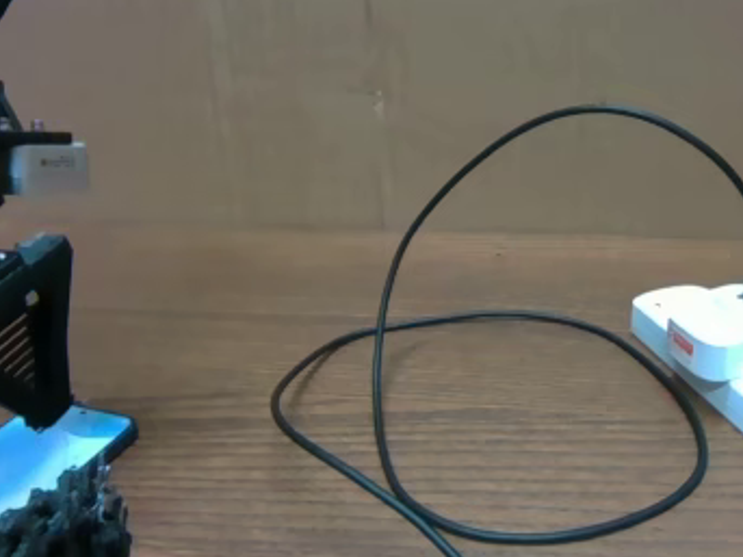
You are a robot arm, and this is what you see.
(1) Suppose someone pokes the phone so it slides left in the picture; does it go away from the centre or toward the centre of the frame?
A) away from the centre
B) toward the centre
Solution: A
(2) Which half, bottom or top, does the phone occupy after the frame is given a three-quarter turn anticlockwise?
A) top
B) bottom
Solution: A
